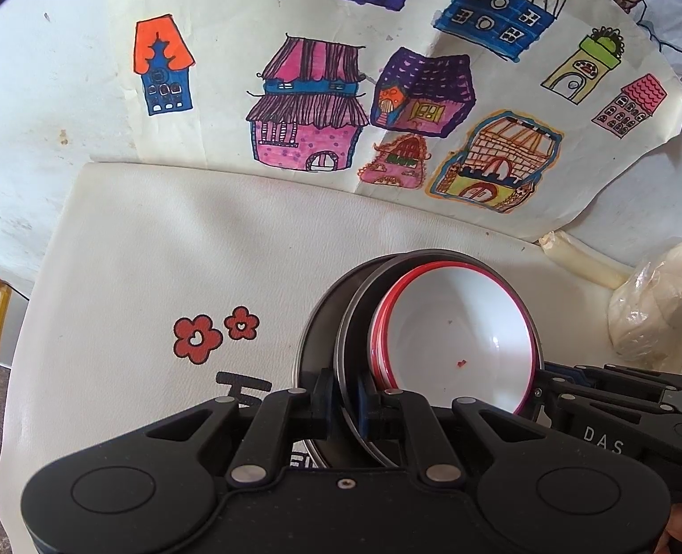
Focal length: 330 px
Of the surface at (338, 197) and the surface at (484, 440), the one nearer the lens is the surface at (484, 440).
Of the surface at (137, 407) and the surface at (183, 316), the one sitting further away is the surface at (183, 316).
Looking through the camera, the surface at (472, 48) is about 14 cm away.
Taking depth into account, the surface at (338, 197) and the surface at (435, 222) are 8 cm apart.
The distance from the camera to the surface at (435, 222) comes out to 27 cm.
